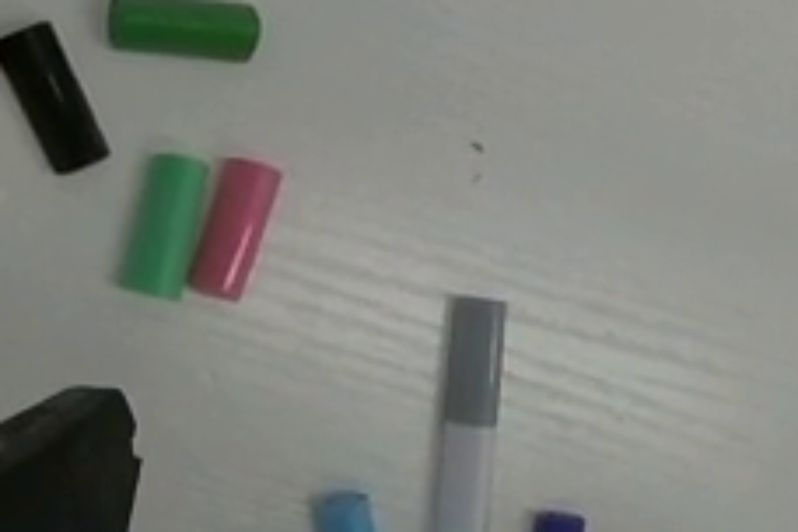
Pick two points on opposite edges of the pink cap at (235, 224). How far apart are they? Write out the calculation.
Real size ≈ 3.0 cm
Endpoints: (214, 296), (254, 162)
Size in the image = √((254 − 214)² + (296 − 162)²) = 140 px
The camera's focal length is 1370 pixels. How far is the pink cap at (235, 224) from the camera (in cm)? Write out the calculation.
Depth = focal length × real size ÷ size in the image = 1370 × 3.0 ÷ 140 = 29.4 cm
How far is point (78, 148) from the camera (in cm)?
27.8
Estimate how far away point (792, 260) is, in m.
0.382
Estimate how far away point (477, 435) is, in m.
0.327
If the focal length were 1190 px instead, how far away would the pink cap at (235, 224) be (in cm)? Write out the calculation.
Depth = focal length × real size ÷ size in the image = 1190 × 3.0 ÷ 140 = 25.5 cm
